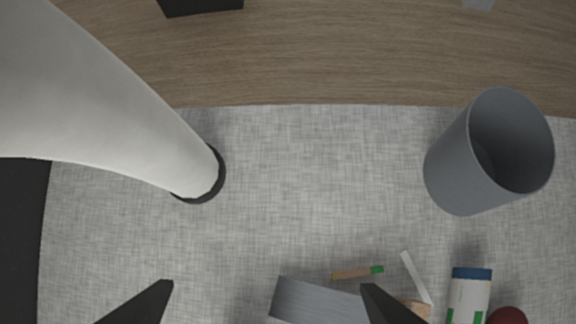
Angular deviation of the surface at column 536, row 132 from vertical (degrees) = 0°
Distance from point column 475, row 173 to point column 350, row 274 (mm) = 188 mm
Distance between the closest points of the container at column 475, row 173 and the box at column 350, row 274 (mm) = 117 mm
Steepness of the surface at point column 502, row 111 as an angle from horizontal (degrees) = 90°
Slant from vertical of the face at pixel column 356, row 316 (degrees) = 68°
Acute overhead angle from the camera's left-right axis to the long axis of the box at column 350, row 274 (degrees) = 8°
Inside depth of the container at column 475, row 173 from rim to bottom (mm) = 144 mm
